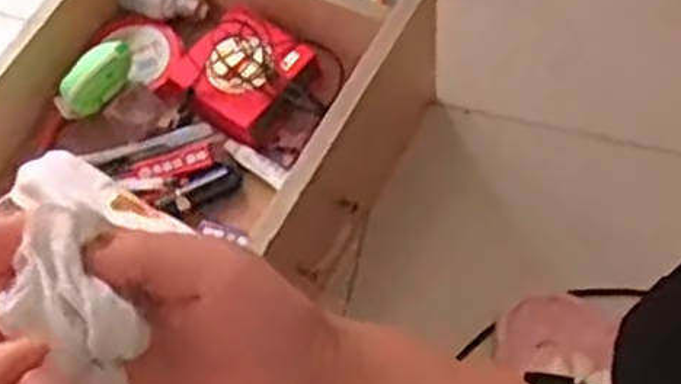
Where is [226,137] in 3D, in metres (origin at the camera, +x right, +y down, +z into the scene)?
(-0.095, -0.046, 0.804)

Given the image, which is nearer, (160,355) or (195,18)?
(160,355)

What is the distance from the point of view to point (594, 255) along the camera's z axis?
0.849 m

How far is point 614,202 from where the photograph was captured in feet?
2.785

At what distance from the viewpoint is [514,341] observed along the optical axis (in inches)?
28.82

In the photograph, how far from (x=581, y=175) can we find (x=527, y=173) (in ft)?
0.155

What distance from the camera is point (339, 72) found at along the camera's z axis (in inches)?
32.60

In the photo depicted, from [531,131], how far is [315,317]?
532mm

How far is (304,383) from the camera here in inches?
14.05

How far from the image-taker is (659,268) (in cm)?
83.9

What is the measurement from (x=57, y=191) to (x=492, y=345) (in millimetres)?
351

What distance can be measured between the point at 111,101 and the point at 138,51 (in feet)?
0.189

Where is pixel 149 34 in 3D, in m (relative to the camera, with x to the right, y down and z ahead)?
(-0.170, -0.141, 0.860)

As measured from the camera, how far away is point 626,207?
84.7 cm

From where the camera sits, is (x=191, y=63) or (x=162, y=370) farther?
(x=191, y=63)

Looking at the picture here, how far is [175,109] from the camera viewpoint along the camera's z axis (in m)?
0.810

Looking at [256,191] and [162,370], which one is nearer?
[162,370]

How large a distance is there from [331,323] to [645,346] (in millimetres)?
305

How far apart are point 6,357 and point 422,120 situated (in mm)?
575

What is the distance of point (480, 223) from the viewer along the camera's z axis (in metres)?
0.851

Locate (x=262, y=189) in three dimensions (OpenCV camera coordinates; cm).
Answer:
(-6.4, -0.2, 79.5)
